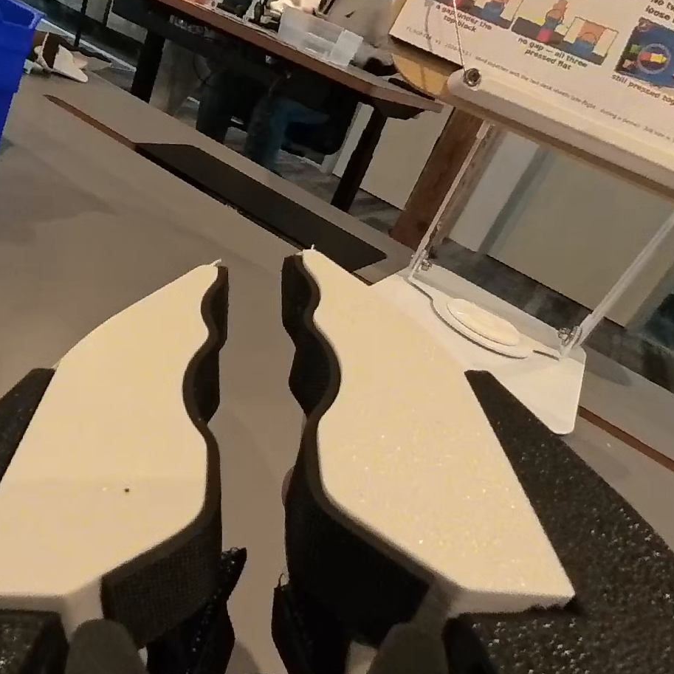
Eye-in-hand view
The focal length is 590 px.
[request] How far off is the point at <289, 145> from whoever took this picture?
A) 440.9 cm
B) 247.0 cm
C) 138.4 cm
[reply] B) 247.0 cm
[request] For the point at <514, 484> and the point at <518, 86>, whose distance to the camera is larger?
A) the point at <514, 484>
B) the point at <518, 86>
[reply] B) the point at <518, 86>
[request] Please estimate how far the point at <518, 86> lies from the point at <289, 145>.
A) 56.6 cm
B) 88.7 cm
C) 139.0 cm
D) 217.7 cm
[reply] D) 217.7 cm
[request] Guess how far the point at <237, 551> is from the lens.
A) 13.7 cm
B) 20.2 cm
[reply] B) 20.2 cm
[request] Is the point at <163, 522> less than 20 cm away from where the picture was taken?
A) Yes
B) No
[reply] A) Yes
[request] Estimate the distance that separates the point at <163, 522> and the point at <291, 537>.
A) 1.0 cm
B) 4.4 cm
C) 2.1 cm
[reply] C) 2.1 cm
[request] Give the depth of the point at <291, 537> relative to the camera.
A) 34.6 cm
B) 8.2 cm
C) 16.9 cm
D) 4.0 cm
[reply] B) 8.2 cm
